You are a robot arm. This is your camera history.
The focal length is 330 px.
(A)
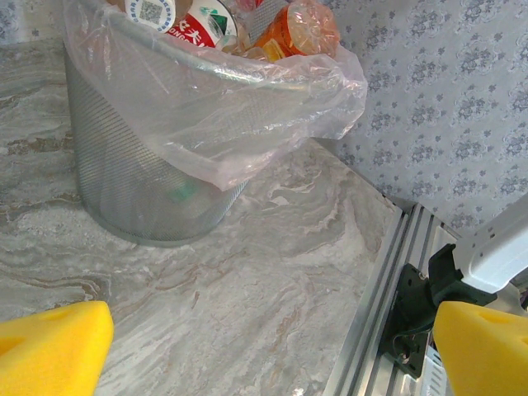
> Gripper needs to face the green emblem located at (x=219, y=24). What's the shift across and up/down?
You'd go 5 centimetres to the left and 9 centimetres up.
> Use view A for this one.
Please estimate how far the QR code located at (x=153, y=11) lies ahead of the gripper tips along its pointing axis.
Roughly 16 centimetres ahead of the tips.
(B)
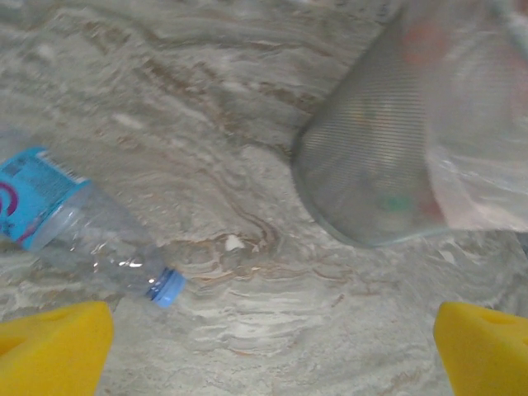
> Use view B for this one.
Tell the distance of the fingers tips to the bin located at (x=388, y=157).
25 centimetres, roughly.
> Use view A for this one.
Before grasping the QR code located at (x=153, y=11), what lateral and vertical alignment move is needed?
Needs 7 centimetres to the left and 9 centimetres up to point at the QR code located at (x=153, y=11).
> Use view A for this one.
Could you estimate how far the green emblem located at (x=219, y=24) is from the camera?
Around 29 centimetres.
